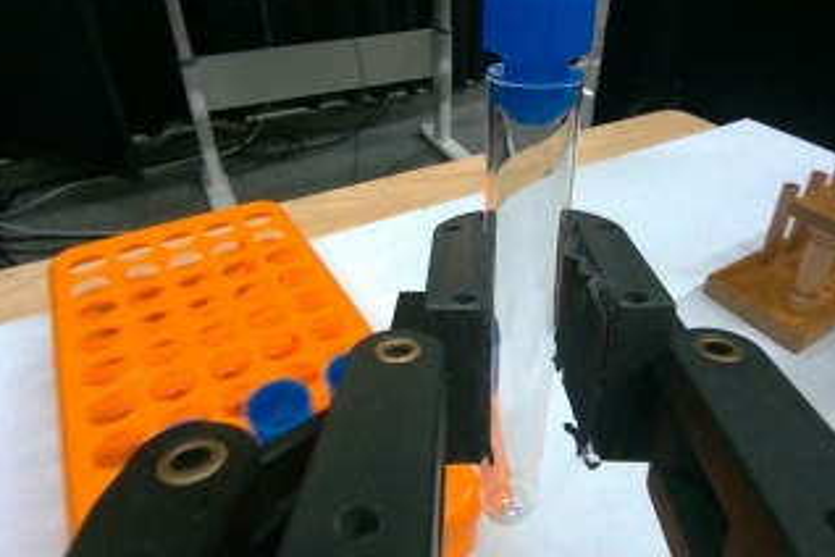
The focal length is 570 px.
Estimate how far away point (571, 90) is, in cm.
6.9
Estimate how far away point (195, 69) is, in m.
1.480
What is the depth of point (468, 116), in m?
2.227
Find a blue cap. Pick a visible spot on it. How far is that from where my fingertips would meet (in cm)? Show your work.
Where the fingertips would meet: at (518, 280), depth ≈ 11.4 cm
Blue cap: at (539, 24), depth ≈ 6.5 cm
Forward = object depth - fingertip depth = 6.5 - 11.4 = -4.9 cm
Right of the fingertips ≈ -0.2 cm
Down from the fingertips ≈ -3.2 cm
Distance = √(forward² + right² + down²) = √((-4.9)² + (-0.2)² + (-3.2)²) = 5.9 cm
